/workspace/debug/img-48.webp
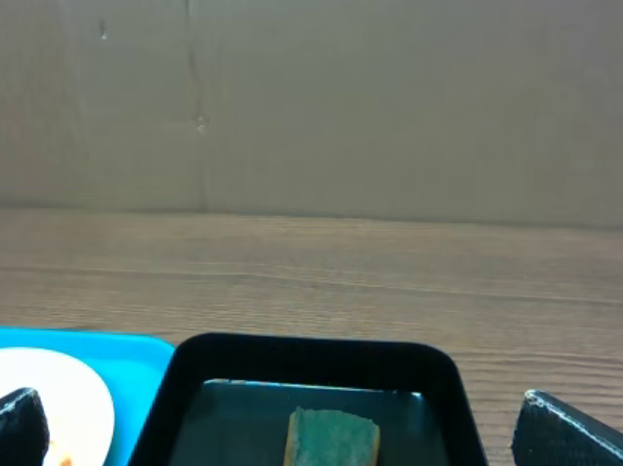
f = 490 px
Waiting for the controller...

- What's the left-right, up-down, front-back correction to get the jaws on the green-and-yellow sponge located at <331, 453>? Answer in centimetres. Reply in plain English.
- To get to the green-and-yellow sponge located at <331, 453>: 2.9 cm to the right, 15.0 cm down and 12.4 cm forward.
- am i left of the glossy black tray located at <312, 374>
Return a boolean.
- True
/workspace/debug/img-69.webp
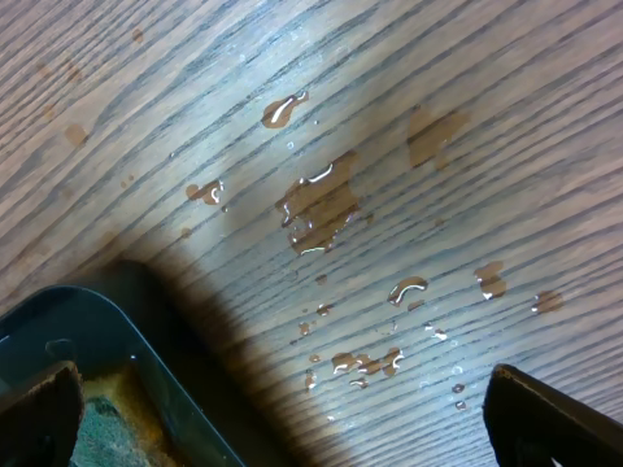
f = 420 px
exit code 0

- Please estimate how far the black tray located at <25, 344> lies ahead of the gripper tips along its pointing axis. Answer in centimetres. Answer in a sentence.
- That'd be 9.7 cm.
